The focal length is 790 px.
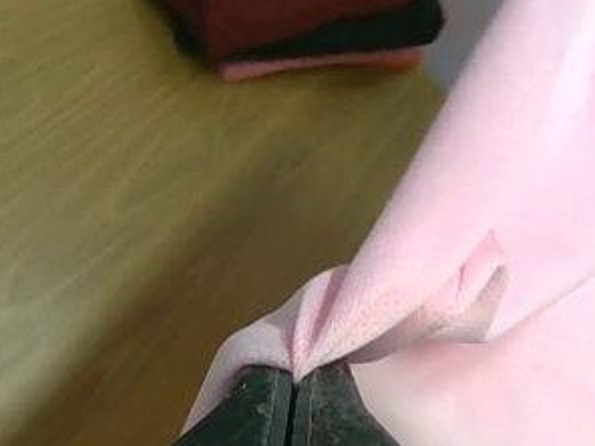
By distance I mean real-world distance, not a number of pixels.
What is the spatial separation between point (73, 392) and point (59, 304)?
0.191 ft

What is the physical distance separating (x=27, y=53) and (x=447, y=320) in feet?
1.661

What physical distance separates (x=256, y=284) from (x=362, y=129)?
0.769ft

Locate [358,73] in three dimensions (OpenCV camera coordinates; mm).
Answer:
(63, -152, 808)

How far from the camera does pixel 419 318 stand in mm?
140

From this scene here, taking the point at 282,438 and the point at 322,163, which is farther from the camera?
the point at 322,163

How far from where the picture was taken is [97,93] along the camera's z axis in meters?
0.600

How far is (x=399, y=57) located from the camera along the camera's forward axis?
823mm

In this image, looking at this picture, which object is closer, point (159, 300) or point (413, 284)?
point (413, 284)

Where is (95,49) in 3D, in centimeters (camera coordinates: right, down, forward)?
(-15.4, -13.3, 61.7)

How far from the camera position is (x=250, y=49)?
0.663 meters

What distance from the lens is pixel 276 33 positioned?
645 mm

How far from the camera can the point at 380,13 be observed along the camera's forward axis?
2.300ft

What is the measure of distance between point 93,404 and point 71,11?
308 millimetres

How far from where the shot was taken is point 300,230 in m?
0.663

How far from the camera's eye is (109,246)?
1.792 feet

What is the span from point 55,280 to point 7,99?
13.4cm

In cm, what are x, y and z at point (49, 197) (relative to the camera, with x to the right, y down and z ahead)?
(-16.6, -1.6, 53.6)

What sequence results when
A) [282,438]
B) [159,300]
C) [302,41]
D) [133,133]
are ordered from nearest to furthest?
[282,438], [159,300], [133,133], [302,41]

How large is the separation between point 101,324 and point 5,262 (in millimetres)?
71

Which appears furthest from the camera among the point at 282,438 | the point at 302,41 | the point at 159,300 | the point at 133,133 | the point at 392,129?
the point at 392,129

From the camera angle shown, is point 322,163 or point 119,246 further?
point 322,163

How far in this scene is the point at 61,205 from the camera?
53.8 centimetres
